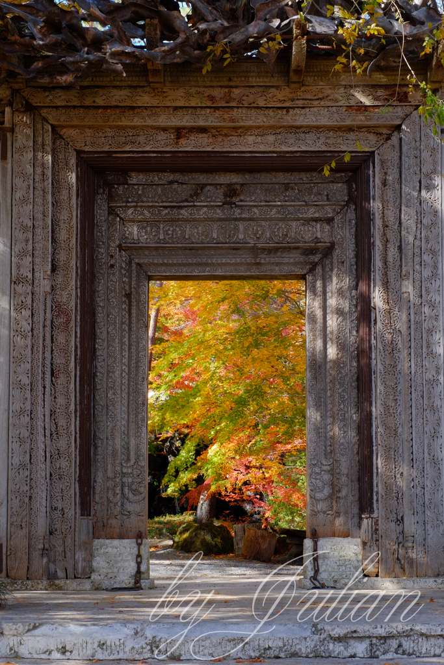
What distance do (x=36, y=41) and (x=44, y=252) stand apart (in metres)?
1.89

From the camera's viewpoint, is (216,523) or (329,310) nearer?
(329,310)

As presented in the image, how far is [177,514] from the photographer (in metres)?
16.8

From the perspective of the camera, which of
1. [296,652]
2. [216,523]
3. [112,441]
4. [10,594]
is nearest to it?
[296,652]

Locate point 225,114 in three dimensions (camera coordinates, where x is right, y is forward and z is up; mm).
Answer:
(32, 6863, 2142)

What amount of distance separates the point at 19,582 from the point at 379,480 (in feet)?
11.4

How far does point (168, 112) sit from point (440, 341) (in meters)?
3.45

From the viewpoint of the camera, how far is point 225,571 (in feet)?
34.7

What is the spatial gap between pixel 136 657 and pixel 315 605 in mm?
1573

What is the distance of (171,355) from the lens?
1197cm

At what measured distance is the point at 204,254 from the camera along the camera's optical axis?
7289 mm

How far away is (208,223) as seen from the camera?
7254mm

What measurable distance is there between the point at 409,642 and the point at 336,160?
176 inches

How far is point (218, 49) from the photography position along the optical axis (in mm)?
6051

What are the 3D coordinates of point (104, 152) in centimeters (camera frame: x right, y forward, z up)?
(-117, 696, 180)

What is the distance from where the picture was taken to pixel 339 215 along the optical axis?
722 centimetres

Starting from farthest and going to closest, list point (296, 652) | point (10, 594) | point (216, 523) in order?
point (216, 523) → point (10, 594) → point (296, 652)

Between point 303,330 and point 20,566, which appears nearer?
point 20,566

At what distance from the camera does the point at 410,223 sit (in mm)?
6805

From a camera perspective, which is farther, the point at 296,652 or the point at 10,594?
the point at 10,594

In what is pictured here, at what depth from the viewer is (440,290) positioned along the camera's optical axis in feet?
22.0

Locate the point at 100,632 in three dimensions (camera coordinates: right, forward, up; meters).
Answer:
(-0.80, 4.61, -1.98)

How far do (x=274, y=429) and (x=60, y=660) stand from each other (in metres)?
6.52
